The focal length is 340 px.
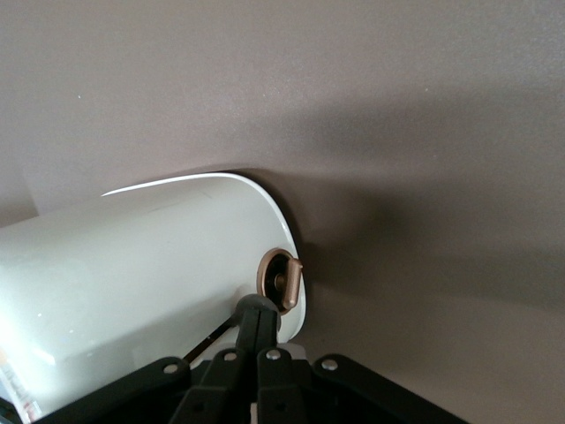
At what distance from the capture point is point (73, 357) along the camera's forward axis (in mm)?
116

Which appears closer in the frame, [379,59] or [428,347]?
[379,59]

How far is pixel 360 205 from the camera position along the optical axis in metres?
0.21

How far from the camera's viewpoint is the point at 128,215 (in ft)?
0.53

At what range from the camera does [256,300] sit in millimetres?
161

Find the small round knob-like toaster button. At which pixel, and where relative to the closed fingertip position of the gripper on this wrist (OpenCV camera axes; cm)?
(279,278), offset (0.6, -1.5, 4.4)

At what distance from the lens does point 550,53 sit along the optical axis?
0.14m

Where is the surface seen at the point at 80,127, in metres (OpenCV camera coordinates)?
(-0.199, -0.082, 0.326)

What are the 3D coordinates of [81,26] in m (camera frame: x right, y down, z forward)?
(-0.171, -0.156, 0.282)

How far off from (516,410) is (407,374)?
0.06m

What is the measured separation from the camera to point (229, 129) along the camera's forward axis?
23.7 centimetres

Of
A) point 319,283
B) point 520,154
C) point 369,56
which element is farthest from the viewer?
point 319,283

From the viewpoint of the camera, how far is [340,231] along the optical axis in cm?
21.8

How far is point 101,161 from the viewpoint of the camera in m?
0.33

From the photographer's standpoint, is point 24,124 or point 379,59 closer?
point 379,59

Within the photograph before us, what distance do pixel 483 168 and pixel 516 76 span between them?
0.04m

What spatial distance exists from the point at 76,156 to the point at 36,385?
11.38 inches

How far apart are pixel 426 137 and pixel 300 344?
0.18m
